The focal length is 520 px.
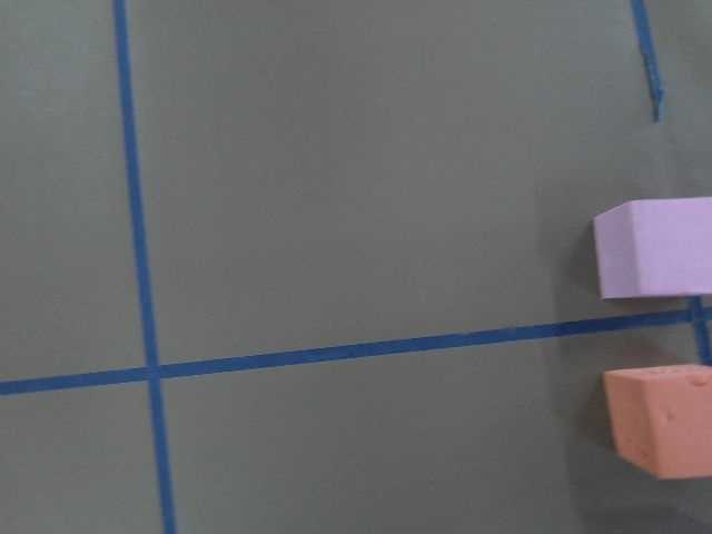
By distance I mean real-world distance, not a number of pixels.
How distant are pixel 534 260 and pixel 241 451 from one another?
0.255 m

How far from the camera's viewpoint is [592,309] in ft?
1.219

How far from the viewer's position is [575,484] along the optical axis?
1.187ft

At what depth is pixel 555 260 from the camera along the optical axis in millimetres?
376

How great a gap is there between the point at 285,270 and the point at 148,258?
0.344 feet

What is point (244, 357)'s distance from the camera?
382 mm

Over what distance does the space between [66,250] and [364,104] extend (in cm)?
25.4

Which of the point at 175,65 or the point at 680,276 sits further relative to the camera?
the point at 175,65

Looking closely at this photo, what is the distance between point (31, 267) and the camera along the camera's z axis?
0.394 metres

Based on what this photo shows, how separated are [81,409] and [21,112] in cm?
23.6

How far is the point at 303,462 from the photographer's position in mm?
374

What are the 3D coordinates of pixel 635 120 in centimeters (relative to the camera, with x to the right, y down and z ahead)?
(20.7, -11.0, 38.1)

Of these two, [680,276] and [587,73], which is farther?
[587,73]

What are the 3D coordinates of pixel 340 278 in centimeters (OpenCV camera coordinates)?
(-1.1, 0.7, 38.3)

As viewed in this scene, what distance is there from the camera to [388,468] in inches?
14.57

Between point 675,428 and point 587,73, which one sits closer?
point 675,428

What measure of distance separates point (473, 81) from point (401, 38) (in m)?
0.065

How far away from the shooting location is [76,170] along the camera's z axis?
0.399 meters

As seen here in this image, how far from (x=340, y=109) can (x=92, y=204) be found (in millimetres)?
204

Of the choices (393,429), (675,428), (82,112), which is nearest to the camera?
(675,428)

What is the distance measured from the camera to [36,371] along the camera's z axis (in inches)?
15.29

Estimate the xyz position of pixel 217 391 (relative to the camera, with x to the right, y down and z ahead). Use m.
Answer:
(-0.102, 0.090, 0.381)

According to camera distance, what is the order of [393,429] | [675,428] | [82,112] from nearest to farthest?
[675,428], [393,429], [82,112]
